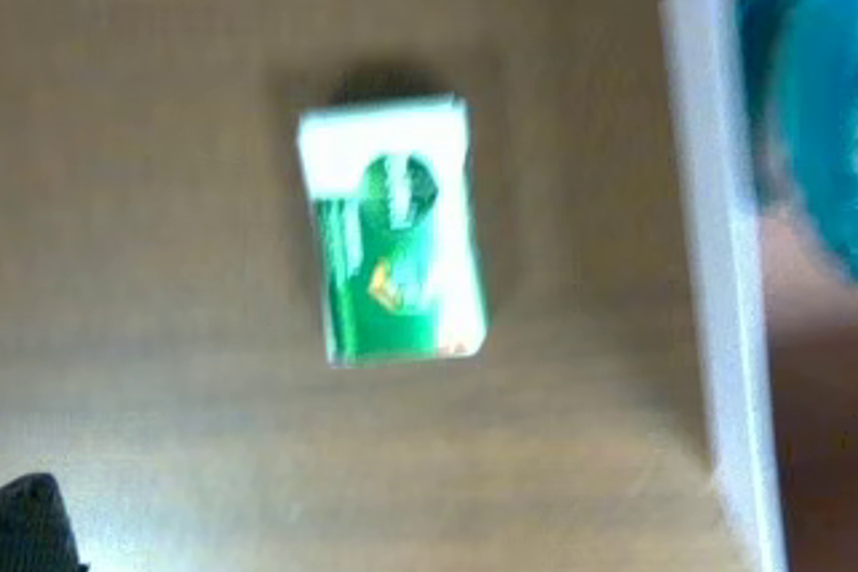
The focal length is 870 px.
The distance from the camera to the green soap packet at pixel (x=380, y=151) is 298 millimetres.
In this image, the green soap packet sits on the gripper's left.
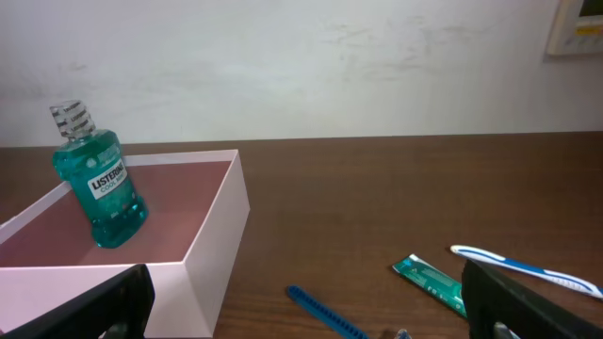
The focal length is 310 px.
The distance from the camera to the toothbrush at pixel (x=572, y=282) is 274 millimetres.
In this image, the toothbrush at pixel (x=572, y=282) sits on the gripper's right.
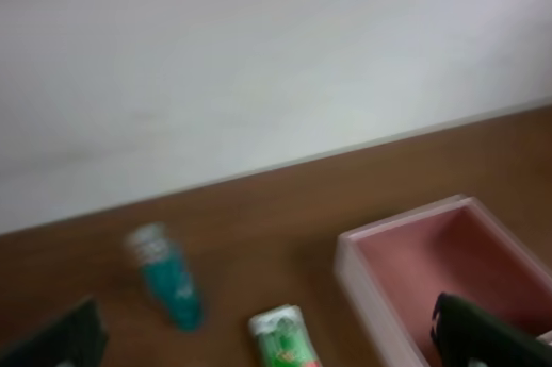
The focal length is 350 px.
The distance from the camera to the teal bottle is 388 millimetres.
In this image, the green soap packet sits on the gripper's right.
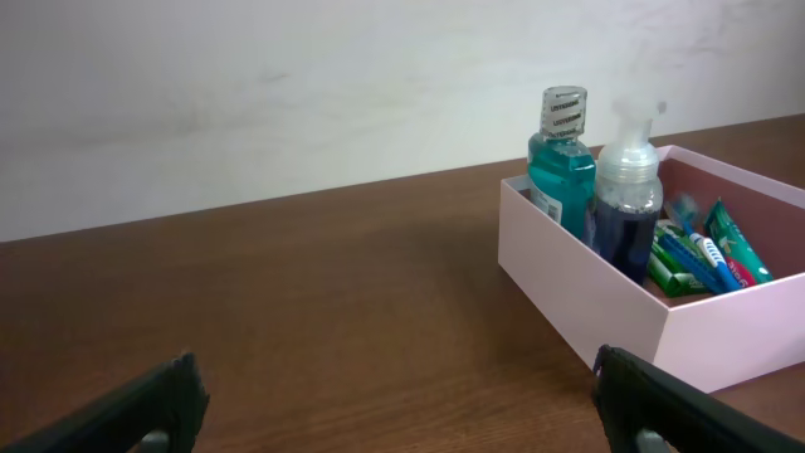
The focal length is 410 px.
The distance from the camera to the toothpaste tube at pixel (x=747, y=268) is 321 millimetres.
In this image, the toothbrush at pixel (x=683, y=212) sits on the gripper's right.
